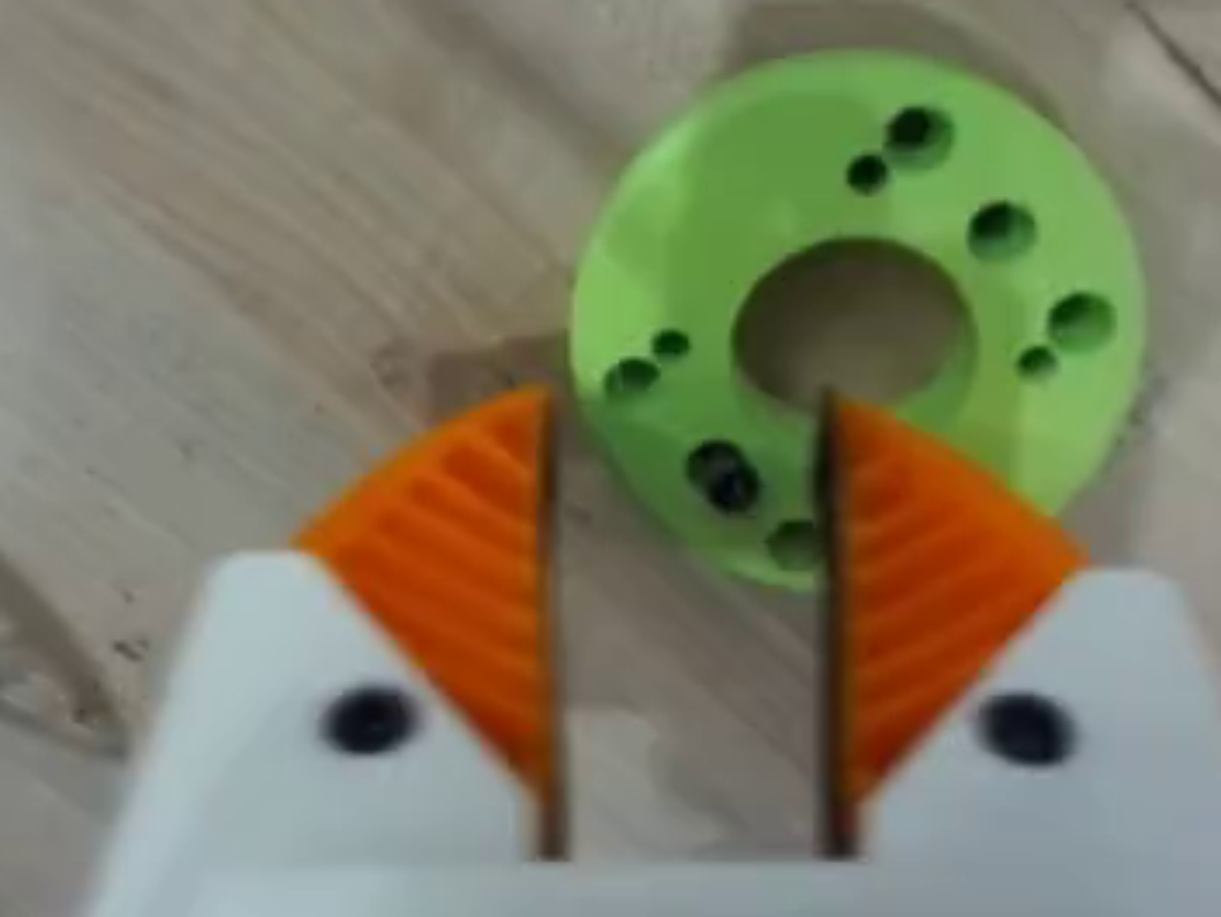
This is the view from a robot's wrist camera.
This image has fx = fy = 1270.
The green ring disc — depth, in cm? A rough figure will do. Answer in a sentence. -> From the look of it, the green ring disc is 19 cm from the camera.
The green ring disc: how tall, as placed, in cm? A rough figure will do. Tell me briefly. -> The green ring disc stands 2 cm high.
